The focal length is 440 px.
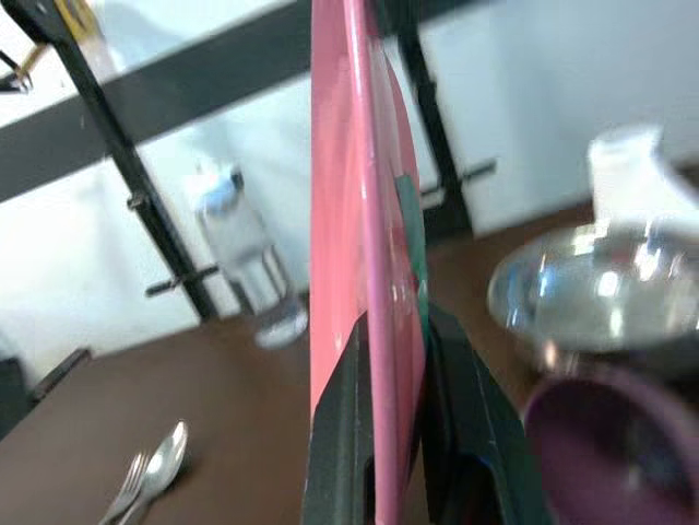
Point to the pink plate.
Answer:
[365, 273]

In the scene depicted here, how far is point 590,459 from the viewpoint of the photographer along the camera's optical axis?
0.258m

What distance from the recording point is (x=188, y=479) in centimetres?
41.6

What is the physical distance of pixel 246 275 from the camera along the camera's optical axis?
21.21 inches

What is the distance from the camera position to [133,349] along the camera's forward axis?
79.3 cm

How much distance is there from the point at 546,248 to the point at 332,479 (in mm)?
389

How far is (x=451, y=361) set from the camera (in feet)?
0.261

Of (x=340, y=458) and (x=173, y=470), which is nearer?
(x=340, y=458)

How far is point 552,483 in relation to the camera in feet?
0.828

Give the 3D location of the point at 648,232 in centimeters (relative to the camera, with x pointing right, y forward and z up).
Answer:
(24.4, 35.6, 1.9)

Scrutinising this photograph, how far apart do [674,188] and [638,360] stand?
0.247m

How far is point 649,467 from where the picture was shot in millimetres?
239

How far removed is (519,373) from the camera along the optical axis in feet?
1.222

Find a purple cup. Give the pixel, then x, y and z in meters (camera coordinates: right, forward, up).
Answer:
(613, 447), at (0.154, 0.255, -0.111)

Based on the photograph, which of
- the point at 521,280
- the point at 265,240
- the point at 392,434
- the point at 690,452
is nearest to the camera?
the point at 392,434

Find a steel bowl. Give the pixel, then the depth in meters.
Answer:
[590,296], 0.372 meters

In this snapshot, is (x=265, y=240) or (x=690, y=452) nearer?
(x=690, y=452)

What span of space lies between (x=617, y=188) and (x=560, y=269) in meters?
0.150

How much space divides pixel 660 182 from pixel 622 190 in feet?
0.116

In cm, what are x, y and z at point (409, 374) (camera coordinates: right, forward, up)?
(1.0, 7.3, -2.0)
